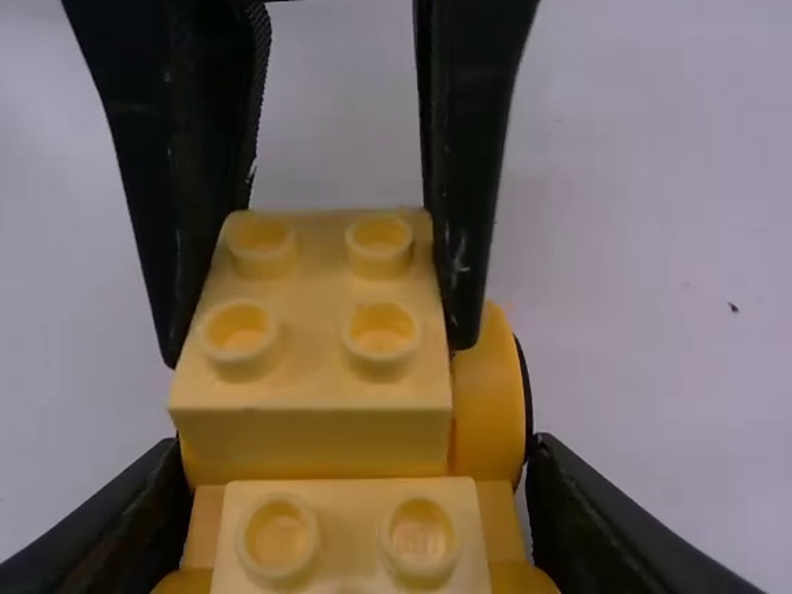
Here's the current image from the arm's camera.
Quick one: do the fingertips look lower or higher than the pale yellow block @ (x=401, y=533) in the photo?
higher

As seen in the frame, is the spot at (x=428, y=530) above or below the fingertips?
below

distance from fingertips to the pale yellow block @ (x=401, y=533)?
roughly 3.2 centimeters

